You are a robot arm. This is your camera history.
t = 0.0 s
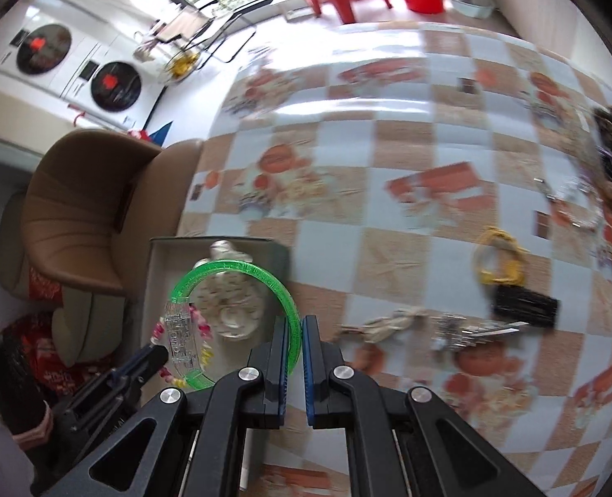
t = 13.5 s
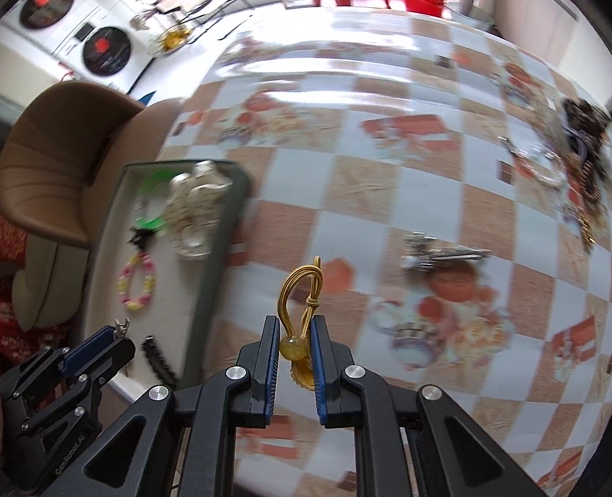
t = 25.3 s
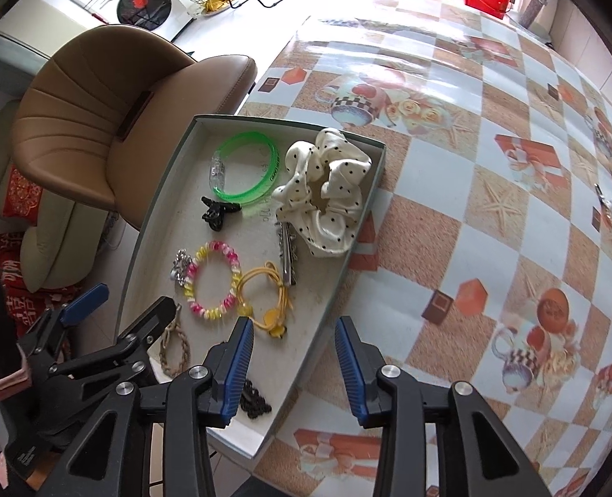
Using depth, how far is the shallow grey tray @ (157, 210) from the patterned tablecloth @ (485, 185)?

33.2 centimeters or so.

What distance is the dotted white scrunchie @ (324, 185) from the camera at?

Approximately 18.8 centimeters.

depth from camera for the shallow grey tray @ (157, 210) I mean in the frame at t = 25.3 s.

24.3 centimeters.

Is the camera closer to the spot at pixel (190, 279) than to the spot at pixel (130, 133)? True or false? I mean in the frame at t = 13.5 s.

true

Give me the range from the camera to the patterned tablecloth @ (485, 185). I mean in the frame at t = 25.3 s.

That's 18.6 centimeters.

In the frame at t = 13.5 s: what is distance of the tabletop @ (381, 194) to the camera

Somewhere near 22.7 centimeters.

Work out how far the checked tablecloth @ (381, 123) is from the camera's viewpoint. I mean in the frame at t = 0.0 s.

Approximately 24.8 centimeters.

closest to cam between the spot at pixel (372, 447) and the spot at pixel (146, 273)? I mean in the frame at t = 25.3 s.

Should be the spot at pixel (372, 447).

